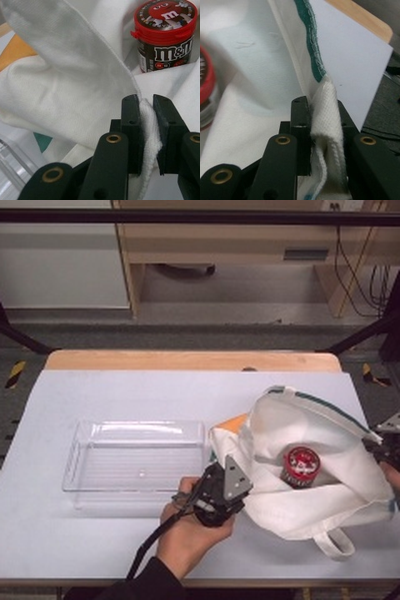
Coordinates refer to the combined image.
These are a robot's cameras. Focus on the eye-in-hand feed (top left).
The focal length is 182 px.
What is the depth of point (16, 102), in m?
0.125
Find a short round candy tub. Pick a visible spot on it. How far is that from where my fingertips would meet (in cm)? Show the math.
Where the fingertips would meet: pixel (142, 111), depth ≈ 11.4 cm
Short round candy tub: pixel (164, 35), depth ≈ 16.9 cm
Ahead = object depth − fingertip depth = 16.9 − 11.4 = 5.5 cm
Right of the fingertips ≈ 2.6 cm
Down from the fingertips ≈ -6.8 cm
Total distance = √(ahead² + right² + down²) = √(5.5² + 2.6² + (-6.8)²) = 9.1 cm
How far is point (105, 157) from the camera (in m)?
0.060
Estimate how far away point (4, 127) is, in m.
0.220
